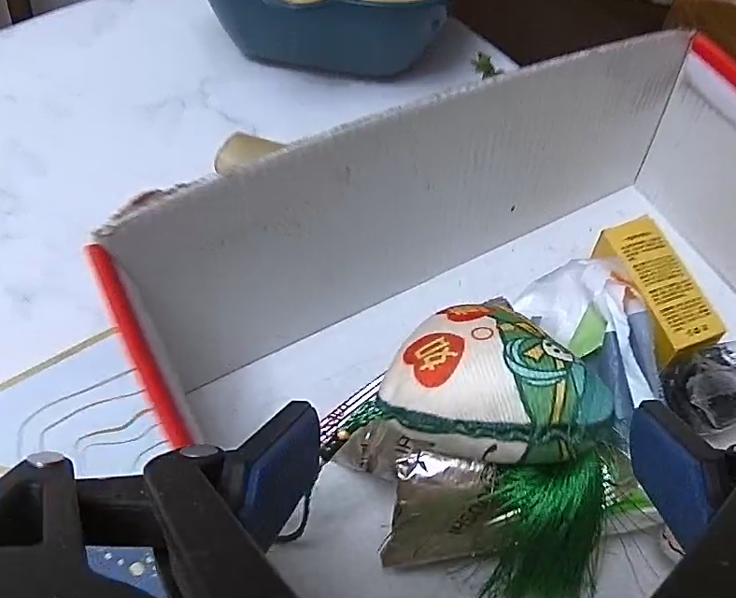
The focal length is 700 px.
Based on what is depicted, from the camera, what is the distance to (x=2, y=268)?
33.8cm

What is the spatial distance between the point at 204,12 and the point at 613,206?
0.32 metres

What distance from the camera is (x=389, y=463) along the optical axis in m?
0.24

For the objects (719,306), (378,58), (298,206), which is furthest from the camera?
(378,58)

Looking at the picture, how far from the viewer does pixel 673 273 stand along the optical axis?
30.5 cm

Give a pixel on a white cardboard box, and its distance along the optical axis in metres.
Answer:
[484, 177], 0.302 metres

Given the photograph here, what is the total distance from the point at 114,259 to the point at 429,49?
0.995 feet

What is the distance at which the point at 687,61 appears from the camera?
30.2cm

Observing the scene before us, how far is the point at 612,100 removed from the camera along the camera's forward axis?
0.31m

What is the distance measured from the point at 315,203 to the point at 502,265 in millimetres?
124

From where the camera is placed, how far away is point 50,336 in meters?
0.32

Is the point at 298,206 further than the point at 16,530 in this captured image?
Yes

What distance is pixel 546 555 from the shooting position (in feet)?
0.76

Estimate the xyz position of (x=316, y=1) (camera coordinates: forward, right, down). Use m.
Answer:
(0.348, -0.031, -0.156)

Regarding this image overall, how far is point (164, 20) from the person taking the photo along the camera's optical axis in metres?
0.46

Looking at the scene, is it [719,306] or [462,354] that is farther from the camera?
[719,306]

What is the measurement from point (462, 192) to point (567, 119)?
0.195 ft

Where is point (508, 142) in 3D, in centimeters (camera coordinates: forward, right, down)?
(29.2, 6.0, -6.7)

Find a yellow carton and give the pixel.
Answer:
(658, 278)
